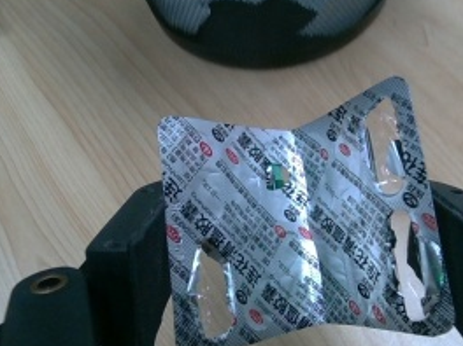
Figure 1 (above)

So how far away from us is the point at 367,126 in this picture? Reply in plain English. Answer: About 8.4cm.
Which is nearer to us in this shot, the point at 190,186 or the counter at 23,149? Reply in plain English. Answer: The closer one is the point at 190,186.
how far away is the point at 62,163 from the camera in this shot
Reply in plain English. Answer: That's 25.6cm.
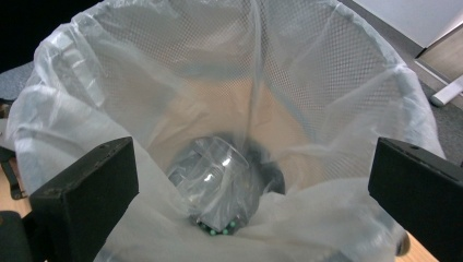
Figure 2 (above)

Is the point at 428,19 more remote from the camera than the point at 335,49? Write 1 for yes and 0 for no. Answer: 1
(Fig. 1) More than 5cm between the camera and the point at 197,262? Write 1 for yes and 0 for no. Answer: 1
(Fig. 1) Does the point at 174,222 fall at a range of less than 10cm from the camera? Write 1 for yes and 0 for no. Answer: 1
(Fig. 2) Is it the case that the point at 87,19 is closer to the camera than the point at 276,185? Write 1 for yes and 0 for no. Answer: 1
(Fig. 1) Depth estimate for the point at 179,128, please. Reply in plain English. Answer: Approximately 8.5cm.
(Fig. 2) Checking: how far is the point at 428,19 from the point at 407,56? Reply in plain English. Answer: Just about 20.0cm.
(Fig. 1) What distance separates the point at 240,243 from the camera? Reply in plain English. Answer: About 8.1cm.
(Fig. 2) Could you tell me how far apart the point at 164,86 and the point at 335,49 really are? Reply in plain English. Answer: Around 16.7cm, point to point.
